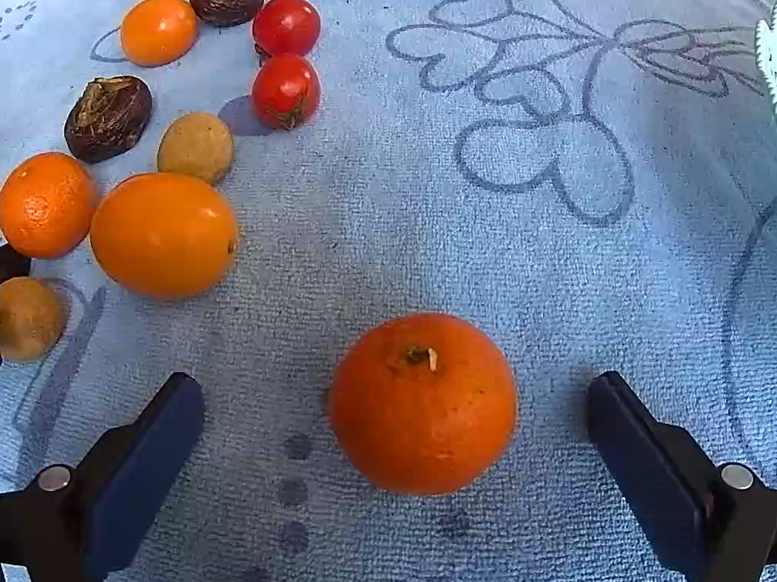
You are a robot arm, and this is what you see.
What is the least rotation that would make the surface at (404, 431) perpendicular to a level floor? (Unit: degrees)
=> 62 deg
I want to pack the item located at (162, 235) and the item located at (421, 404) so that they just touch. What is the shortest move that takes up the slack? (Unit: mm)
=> 46 mm
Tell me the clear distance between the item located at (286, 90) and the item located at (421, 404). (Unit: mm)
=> 91 mm
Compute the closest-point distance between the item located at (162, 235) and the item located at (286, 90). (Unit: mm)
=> 46 mm
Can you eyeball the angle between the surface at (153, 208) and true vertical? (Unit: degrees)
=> 78 deg
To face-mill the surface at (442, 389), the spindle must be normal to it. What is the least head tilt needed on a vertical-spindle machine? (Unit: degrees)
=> 8 deg
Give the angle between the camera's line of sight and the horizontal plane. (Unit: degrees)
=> 63 deg
